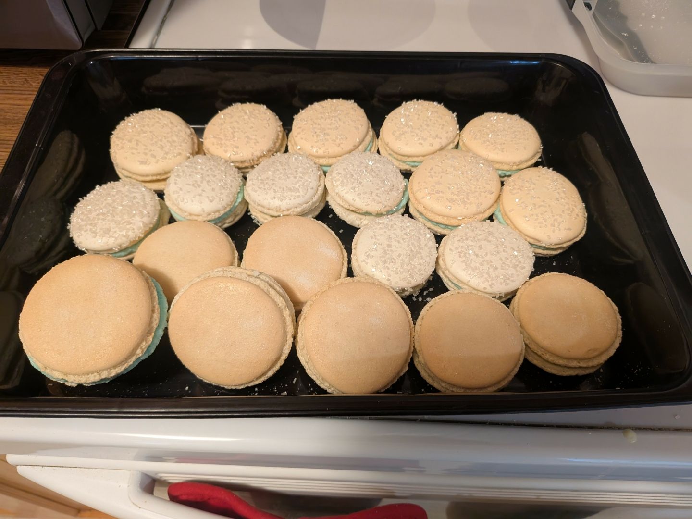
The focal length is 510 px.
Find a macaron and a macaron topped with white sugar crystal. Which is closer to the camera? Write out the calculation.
Macaron: at (91, 320), depth ≈ 19.3 cm
Macaron topped with white sugar crystal: at (116, 218), depth ≈ 23.1 cm
Comparison: 19.3 < 23.1
Closer to the camera: macaron
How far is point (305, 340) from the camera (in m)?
0.204
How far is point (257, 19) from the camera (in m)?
0.294
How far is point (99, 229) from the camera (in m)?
0.228
